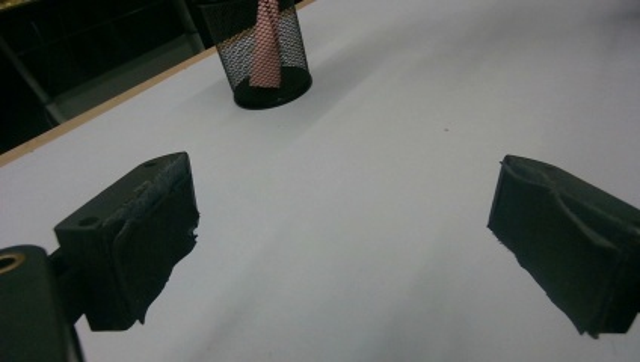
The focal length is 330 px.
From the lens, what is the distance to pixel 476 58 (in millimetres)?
315

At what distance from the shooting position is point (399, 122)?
0.256 metres

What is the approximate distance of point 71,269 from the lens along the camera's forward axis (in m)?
0.063

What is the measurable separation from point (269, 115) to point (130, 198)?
24.3 cm

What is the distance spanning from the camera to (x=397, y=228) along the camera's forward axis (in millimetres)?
179

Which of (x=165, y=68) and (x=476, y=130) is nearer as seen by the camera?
(x=476, y=130)

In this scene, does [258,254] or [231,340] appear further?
[258,254]

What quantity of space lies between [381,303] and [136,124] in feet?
1.047

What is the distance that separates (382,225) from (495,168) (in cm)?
8.2

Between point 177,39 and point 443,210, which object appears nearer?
point 443,210

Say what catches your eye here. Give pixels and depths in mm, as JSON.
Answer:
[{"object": "cup", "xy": [261, 52], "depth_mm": 284}]

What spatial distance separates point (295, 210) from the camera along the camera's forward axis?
20.5cm

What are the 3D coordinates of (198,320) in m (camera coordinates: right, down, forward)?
(-0.059, 0.068, 0.159)

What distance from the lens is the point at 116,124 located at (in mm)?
356

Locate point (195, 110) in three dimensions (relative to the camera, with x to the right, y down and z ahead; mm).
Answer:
(-131, -74, 344)

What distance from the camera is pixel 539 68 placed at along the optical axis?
10.99 inches

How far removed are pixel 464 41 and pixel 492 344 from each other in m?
0.320

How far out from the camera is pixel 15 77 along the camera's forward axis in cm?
124.6
